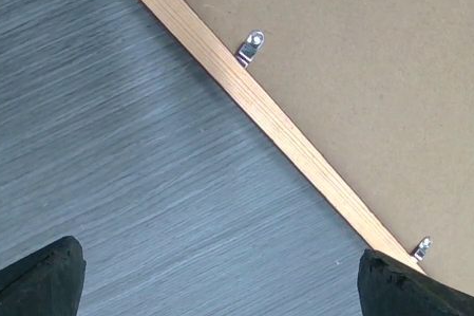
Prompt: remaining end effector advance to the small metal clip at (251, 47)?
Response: 132 millimeters

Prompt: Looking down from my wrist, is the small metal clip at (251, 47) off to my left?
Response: nope

